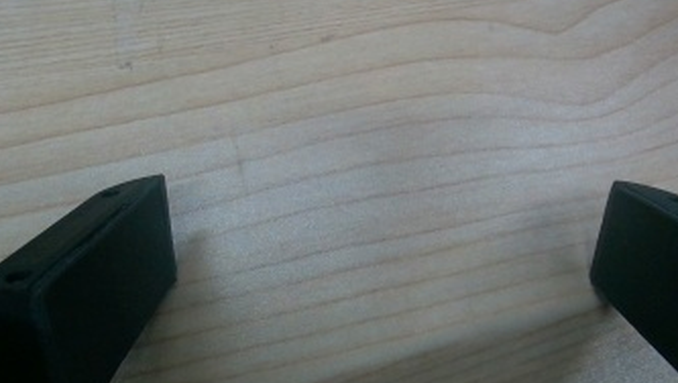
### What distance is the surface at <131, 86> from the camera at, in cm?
12.1 centimeters.

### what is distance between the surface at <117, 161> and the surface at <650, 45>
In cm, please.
15.2 centimeters.

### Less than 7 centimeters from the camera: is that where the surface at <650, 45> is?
No.

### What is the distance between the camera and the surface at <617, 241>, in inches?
3.2 inches.

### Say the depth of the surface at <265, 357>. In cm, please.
9.4 centimeters.

